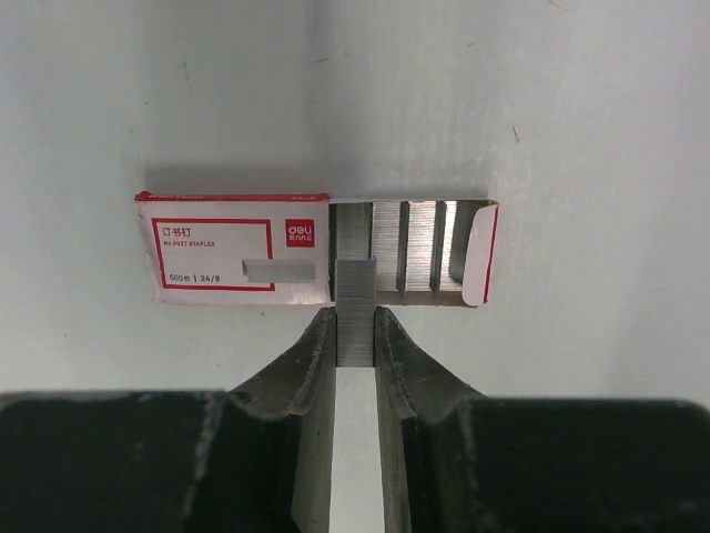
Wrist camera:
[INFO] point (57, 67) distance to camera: 14.2cm
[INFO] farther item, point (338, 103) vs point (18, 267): point (18, 267)
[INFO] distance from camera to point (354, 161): 15.0cm
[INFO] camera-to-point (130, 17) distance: 13.6cm
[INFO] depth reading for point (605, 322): 16.9cm
